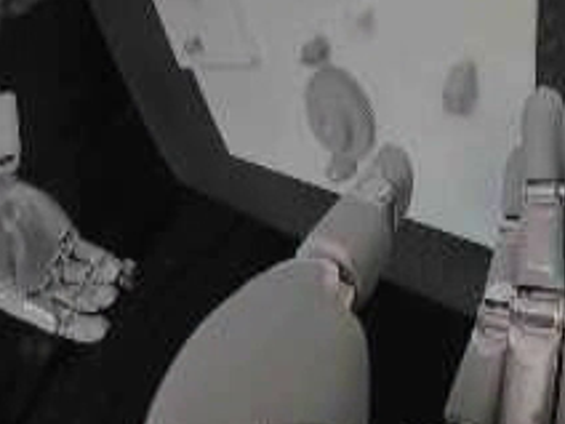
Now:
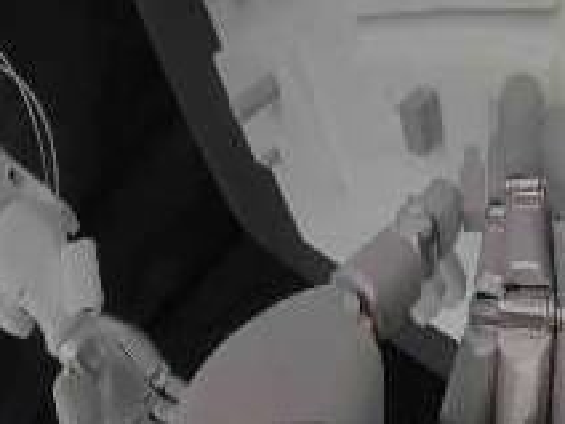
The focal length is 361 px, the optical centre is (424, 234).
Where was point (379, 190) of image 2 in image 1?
[289, 43]
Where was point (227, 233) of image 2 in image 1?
[170, 206]
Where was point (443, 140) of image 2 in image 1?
out of view
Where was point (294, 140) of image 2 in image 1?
[210, 14]
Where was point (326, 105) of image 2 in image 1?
out of view
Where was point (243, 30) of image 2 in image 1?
out of view
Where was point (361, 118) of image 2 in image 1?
out of view
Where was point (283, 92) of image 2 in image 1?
out of view
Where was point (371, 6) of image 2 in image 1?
out of view
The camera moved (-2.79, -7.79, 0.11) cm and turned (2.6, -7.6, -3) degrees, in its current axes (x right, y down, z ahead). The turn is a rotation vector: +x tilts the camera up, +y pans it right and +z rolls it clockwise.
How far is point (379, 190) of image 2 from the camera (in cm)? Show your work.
Same point in image 1: (289, 43)
Lens distortion: too large to triangulate
Estimated depth ≈ 25.0 cm
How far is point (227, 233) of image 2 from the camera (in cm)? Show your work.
Same point in image 1: (170, 206)
Lens distortion: too large to triangulate
Estimated depth ≈ 143.7 cm
